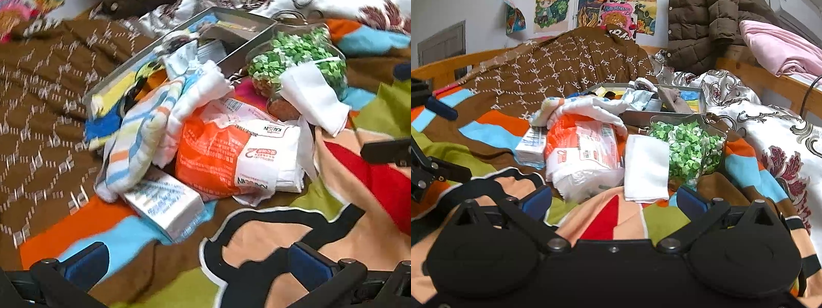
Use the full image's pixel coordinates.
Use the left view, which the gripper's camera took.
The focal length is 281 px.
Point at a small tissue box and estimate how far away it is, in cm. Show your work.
Position in the image: (166, 204)
Edges: (149, 219), (181, 182)
Span in pixels = sqrt((181 - 149)^2 + (219 - 182)^2) = 49 px
True span ≈ 5.4 cm
Distance = focal length * true span / span in pixels = 281 * 5.4 / 49 = 31.0 cm
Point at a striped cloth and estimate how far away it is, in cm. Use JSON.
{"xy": [140, 136], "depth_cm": 28.3}
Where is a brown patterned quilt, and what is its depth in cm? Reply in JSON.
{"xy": [20, 129], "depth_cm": 50.1}
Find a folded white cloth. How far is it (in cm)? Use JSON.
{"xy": [314, 99], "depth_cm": 28.7}
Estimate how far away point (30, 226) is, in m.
0.343
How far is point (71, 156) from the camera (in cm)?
45.7
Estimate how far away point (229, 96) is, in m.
0.323
